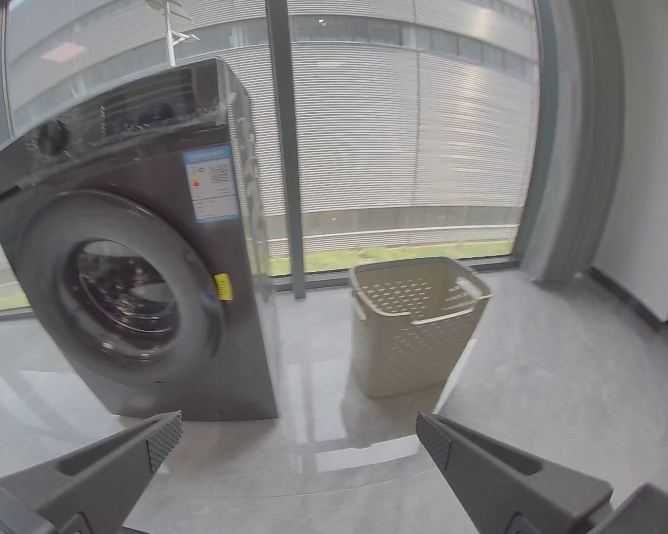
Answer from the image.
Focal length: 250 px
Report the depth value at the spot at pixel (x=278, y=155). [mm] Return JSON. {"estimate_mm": 993}
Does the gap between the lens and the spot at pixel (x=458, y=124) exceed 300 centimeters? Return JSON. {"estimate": false}
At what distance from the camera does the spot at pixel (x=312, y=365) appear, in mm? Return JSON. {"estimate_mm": 853}
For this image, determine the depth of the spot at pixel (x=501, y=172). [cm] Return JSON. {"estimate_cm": 126.8}
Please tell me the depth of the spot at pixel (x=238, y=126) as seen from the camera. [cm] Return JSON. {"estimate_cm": 34.9}
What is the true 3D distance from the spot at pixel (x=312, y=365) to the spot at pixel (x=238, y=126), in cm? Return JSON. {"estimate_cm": 76.5}
